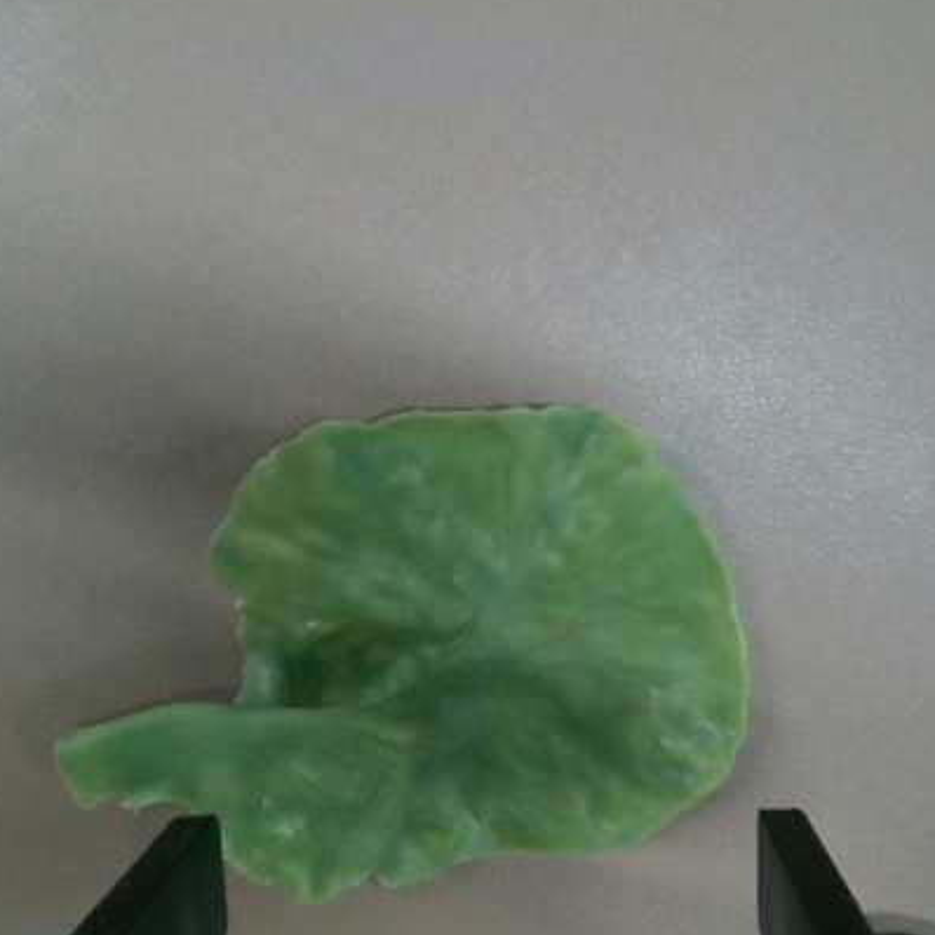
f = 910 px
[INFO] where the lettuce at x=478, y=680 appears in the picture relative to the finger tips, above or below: above
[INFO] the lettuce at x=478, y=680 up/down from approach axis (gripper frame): up by 16 millimeters
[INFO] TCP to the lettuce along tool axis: 34 millimeters
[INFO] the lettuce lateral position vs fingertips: left by 5 millimeters
